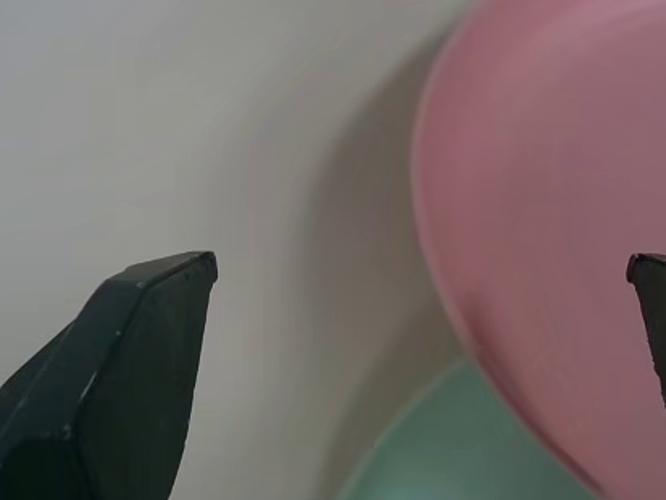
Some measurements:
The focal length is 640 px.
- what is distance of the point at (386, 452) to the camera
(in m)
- Approx. 0.155 metres.
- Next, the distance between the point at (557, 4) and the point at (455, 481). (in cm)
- Approx. 13.7 centimetres.
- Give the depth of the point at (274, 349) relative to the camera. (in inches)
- Approx. 7.1 inches.
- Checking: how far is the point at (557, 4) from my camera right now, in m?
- Approx. 0.182 metres.
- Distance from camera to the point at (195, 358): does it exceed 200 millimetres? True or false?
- False.
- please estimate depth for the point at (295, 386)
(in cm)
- Approx. 17.5 centimetres.
